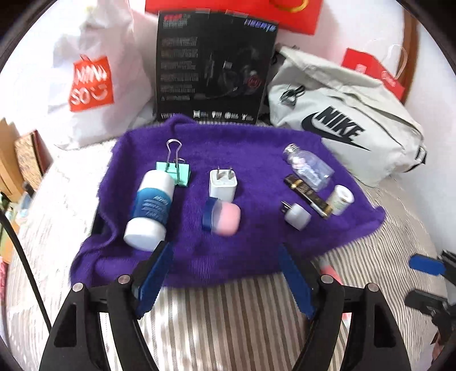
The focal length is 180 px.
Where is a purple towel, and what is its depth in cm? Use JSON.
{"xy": [251, 160], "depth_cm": 25.7}
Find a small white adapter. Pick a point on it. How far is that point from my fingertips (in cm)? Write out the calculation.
Where the fingertips would meet: at (225, 243), depth ≈ 13.1 cm
Small white adapter: at (296, 215), depth ≈ 17.5 cm
Ahead = object depth - fingertip depth = 17.5 - 13.1 = 4.4 cm
Right of the fingertips ≈ 7.6 cm
Down from the fingertips ≈ -1.6 cm
Total distance = √(ahead² + right² + down²) = √(4.4² + 7.6² + (-1.6)²) = 8.9 cm
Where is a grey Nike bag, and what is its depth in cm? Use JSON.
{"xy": [342, 120], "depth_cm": 24.6}
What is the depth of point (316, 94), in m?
0.267
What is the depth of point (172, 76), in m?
0.248
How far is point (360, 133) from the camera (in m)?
0.233
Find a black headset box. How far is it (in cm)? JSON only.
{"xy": [214, 66], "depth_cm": 24.5}
